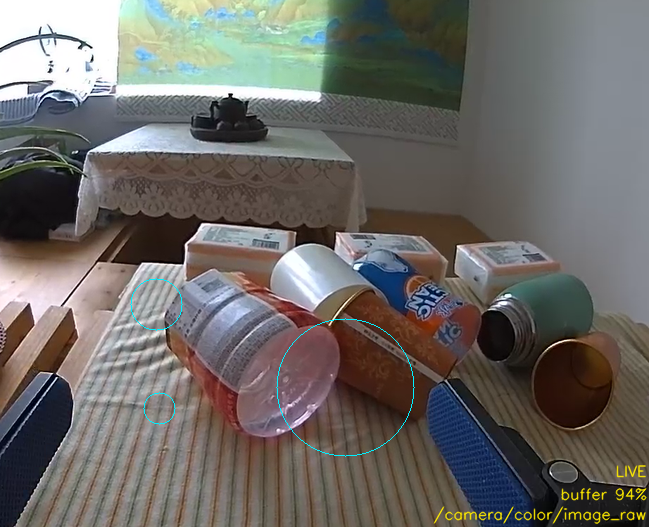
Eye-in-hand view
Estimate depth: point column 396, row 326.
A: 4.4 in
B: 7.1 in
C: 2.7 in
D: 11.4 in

D

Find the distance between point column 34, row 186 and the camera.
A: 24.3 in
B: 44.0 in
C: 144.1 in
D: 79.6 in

B

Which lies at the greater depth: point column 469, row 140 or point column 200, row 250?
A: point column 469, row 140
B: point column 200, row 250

A

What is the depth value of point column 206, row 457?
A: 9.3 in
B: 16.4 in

A

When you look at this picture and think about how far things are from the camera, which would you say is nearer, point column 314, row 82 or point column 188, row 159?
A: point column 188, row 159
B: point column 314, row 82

A

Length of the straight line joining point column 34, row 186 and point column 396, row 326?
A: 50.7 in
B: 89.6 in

A

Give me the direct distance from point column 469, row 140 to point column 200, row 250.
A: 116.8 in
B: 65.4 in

B

